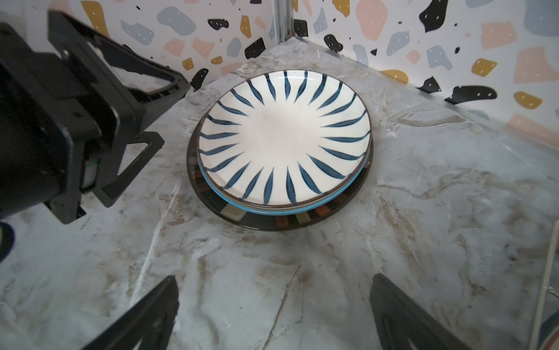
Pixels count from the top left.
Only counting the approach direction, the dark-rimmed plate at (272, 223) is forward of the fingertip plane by 84 millimetres.
